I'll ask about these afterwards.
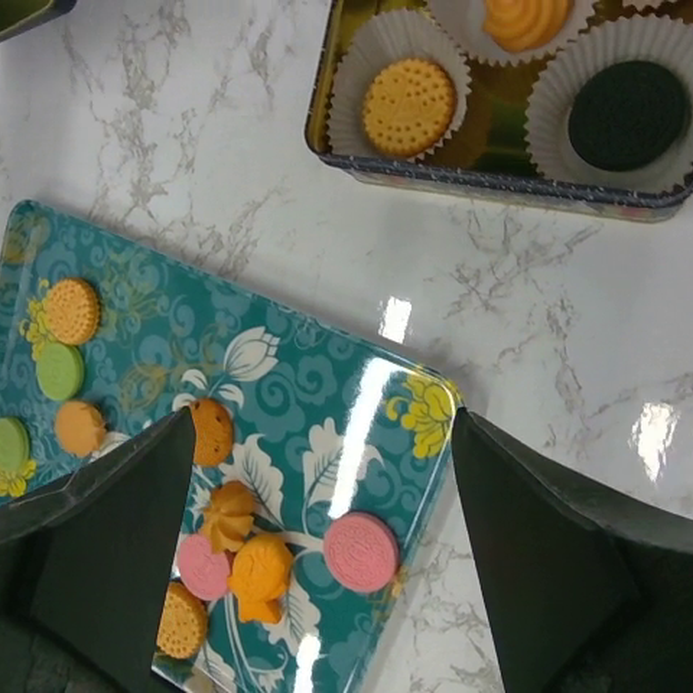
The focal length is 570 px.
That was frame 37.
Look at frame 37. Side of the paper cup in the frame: right.
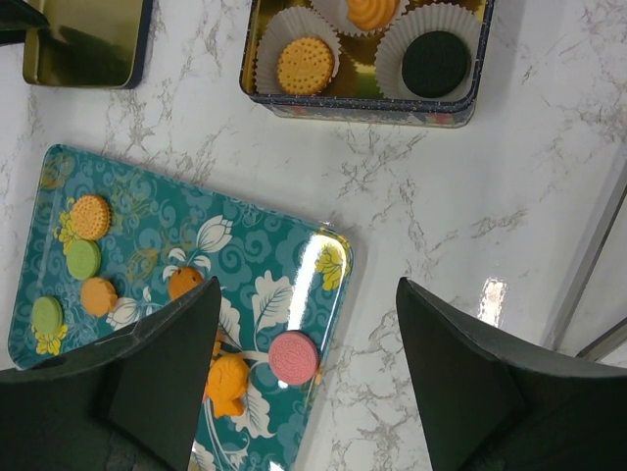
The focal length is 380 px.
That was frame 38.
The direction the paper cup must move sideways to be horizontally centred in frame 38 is left.
